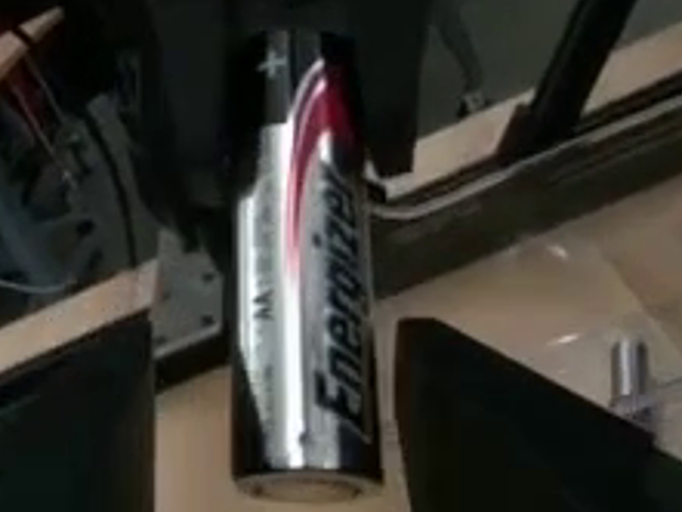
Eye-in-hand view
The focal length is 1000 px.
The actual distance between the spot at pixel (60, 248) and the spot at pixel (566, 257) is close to 254.4 cm.
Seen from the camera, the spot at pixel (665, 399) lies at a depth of 42.1 cm.
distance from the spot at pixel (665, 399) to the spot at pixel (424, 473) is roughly 34.5 cm
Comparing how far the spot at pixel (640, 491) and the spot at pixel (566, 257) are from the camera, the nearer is the spot at pixel (640, 491).
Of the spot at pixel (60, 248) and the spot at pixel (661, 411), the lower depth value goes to the spot at pixel (661, 411).
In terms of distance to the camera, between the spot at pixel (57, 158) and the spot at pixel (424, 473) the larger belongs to the spot at pixel (57, 158).
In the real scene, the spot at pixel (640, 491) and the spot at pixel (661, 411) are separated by 36.0 cm, point to point.
